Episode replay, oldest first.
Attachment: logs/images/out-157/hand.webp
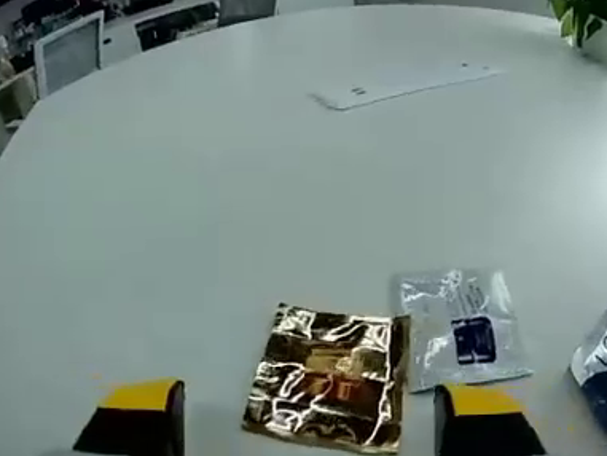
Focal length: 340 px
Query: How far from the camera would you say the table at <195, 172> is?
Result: 25.1 centimeters
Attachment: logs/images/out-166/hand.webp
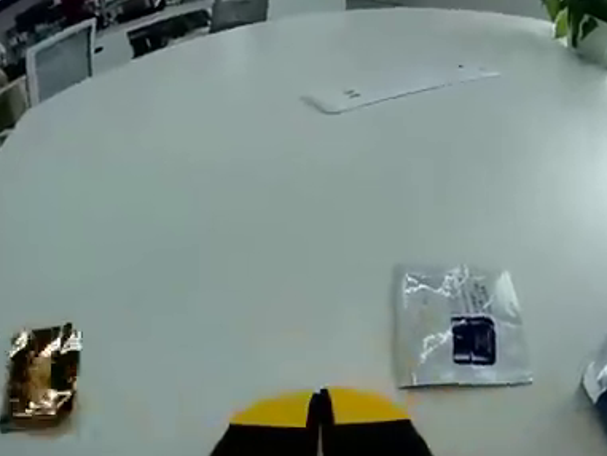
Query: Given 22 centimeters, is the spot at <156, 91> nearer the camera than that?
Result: no
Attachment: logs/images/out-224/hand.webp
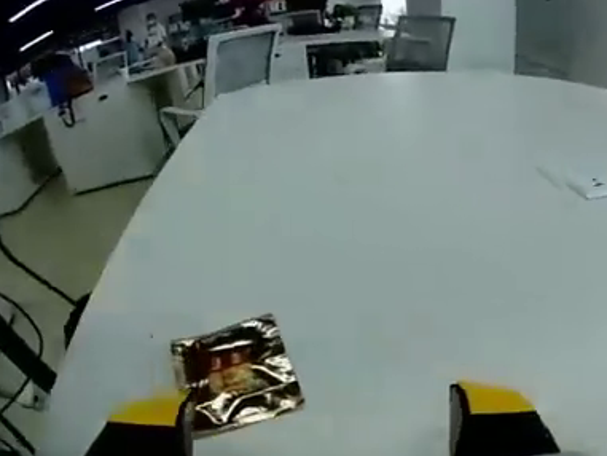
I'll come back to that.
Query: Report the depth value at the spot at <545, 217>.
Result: 22.5 centimeters
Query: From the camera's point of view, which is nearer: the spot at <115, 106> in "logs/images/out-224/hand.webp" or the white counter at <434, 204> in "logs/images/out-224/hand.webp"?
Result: the white counter at <434, 204> in "logs/images/out-224/hand.webp"
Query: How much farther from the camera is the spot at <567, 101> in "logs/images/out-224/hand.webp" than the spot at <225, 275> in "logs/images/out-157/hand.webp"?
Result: 33.2 centimeters
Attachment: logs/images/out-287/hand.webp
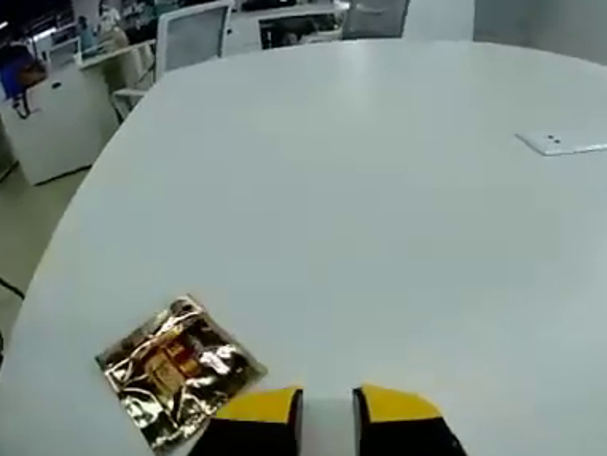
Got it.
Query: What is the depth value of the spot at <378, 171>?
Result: 24.2 centimeters
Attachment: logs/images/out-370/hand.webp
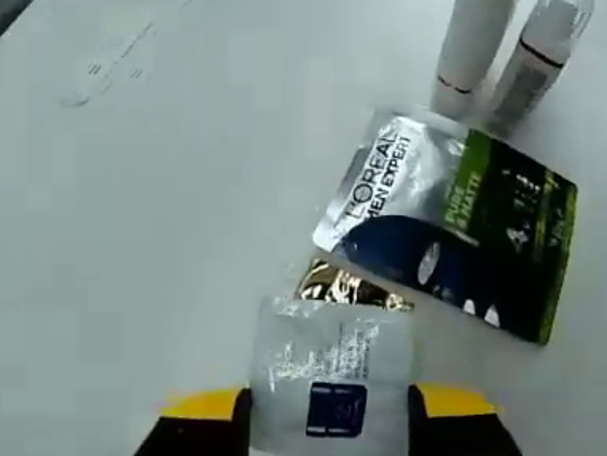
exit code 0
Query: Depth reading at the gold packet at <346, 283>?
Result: 18.4 centimeters
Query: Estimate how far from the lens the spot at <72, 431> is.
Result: 17.4 centimeters
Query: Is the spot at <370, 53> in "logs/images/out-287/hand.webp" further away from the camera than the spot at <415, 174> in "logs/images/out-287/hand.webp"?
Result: yes
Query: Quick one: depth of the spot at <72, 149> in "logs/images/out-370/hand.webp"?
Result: 25.2 centimeters
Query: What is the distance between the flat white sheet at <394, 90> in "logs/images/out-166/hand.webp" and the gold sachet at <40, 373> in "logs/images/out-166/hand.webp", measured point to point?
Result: 38.1 centimeters
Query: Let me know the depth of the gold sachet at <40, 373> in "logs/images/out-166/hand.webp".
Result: 12.7 centimeters
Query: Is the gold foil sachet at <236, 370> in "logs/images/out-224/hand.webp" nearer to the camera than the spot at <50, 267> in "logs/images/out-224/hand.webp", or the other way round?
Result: the gold foil sachet at <236, 370> in "logs/images/out-224/hand.webp"
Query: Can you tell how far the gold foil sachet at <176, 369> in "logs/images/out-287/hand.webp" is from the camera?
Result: 13.8 centimeters
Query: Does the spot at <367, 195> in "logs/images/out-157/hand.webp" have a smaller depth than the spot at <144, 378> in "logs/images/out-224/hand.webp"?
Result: no
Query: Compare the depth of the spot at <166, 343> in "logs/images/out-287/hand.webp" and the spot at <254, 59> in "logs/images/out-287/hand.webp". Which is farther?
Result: the spot at <254, 59> in "logs/images/out-287/hand.webp"
